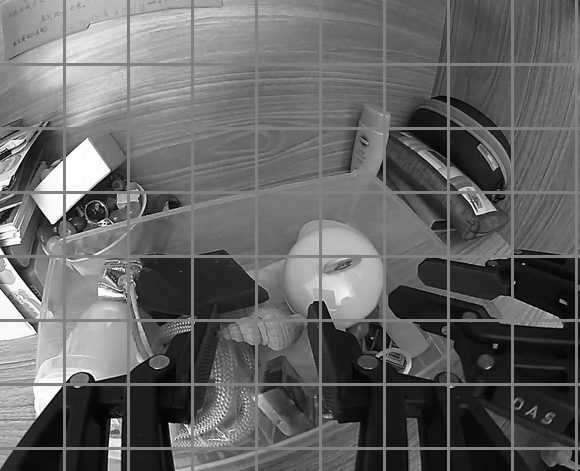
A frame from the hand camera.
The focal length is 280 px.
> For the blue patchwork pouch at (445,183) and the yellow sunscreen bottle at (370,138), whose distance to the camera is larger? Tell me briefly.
The more distant is the yellow sunscreen bottle.
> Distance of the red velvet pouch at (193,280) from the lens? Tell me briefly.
I'd estimate 14.8 cm.
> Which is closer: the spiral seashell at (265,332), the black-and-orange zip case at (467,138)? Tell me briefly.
The nearer one is the spiral seashell.
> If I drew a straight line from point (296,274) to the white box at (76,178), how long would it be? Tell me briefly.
It's about 17.4 cm.
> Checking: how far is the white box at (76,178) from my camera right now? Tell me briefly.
15.8 cm.
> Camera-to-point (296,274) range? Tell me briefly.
Its depth is about 14.9 cm.
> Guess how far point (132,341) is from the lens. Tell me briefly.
Estimated at 9.9 cm.
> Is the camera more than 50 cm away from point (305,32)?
No
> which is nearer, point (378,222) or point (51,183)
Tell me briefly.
Point (51,183), by the look of it.
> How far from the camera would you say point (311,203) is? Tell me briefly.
Looks like 22.3 cm.
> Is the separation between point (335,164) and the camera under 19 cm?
No
